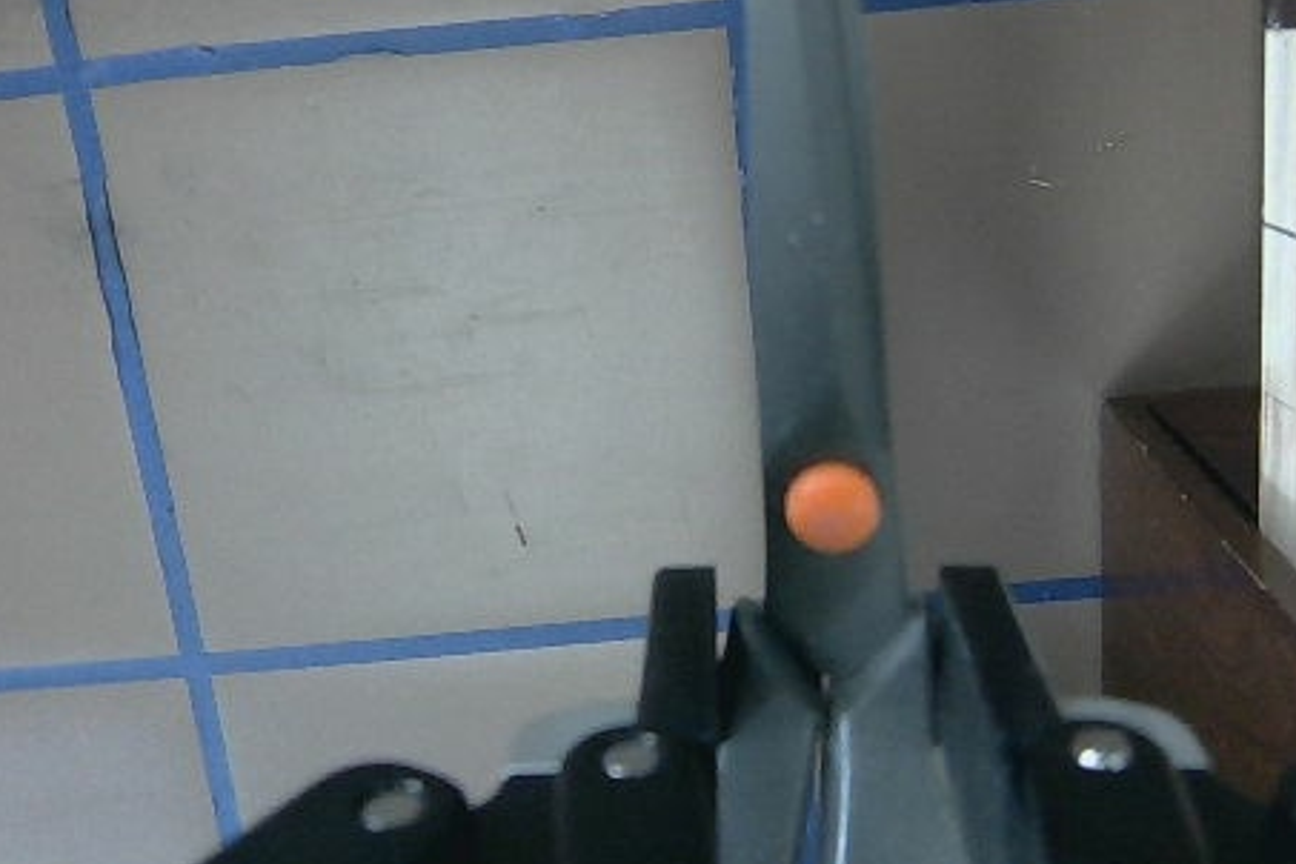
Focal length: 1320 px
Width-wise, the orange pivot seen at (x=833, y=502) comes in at 1.0 cm.
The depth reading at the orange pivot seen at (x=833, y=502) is 14.2 cm.
